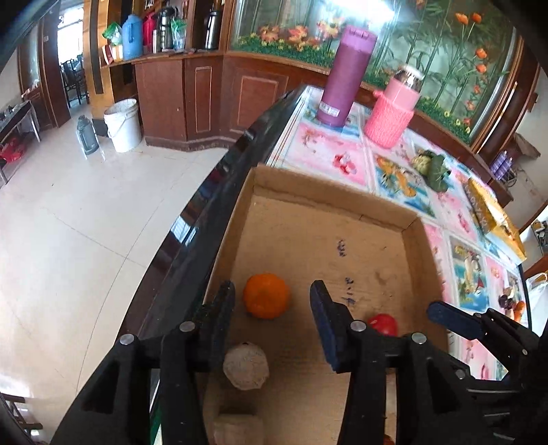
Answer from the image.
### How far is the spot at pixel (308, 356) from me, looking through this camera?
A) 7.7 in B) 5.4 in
B)

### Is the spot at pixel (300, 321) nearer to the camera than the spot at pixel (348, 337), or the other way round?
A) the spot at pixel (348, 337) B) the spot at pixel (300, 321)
A)

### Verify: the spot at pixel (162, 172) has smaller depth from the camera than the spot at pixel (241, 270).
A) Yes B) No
B)

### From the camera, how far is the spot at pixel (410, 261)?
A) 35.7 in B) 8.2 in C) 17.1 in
B)

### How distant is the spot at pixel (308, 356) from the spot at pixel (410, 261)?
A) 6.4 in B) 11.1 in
A)

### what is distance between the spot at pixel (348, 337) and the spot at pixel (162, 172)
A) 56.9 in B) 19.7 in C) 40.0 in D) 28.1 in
A)

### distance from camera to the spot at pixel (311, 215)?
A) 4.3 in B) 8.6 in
B)

